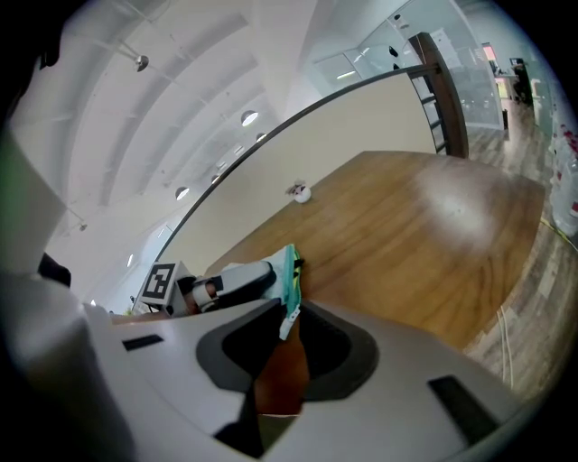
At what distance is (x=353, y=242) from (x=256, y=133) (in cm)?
483.0

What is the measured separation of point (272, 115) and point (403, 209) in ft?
15.97

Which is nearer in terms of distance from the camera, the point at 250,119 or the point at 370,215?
the point at 370,215

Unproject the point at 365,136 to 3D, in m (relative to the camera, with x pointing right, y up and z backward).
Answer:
(0.322, 0.412, -0.473)

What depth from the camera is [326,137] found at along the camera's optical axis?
1.542 feet

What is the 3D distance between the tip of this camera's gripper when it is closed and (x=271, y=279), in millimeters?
87

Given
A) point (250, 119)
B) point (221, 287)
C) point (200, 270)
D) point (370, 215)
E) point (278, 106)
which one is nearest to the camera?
point (221, 287)

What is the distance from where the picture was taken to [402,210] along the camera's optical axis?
0.626 feet

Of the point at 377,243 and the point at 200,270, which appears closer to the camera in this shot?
the point at 377,243

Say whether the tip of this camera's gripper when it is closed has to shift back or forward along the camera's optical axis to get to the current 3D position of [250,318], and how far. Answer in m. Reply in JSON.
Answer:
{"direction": "back", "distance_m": 0.033}

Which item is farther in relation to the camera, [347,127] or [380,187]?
[347,127]

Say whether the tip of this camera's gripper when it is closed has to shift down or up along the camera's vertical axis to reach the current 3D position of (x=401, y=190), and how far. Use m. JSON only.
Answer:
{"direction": "up", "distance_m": 0.135}

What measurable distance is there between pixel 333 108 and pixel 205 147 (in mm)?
4734

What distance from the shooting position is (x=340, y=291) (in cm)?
17.1

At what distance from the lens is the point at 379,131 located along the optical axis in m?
0.46

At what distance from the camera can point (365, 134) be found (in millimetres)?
468

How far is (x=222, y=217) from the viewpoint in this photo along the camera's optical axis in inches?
22.80

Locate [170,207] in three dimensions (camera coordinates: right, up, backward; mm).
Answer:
(-4537, 912, -4105)

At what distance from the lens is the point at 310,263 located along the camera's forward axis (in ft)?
0.82

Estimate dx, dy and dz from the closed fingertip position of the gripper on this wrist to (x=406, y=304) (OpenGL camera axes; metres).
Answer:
(0.129, -0.023, -0.001)

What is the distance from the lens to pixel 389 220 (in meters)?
0.20

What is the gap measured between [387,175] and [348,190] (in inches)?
4.37

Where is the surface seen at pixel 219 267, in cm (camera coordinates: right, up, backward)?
(-32.5, -16.3, -57.4)

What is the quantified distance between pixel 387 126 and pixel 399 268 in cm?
68.6

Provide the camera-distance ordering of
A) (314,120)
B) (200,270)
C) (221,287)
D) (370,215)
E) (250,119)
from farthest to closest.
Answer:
(250,119) > (200,270) > (314,120) > (370,215) > (221,287)

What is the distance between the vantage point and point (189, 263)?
0.68 m

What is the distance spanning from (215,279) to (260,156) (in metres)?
0.48
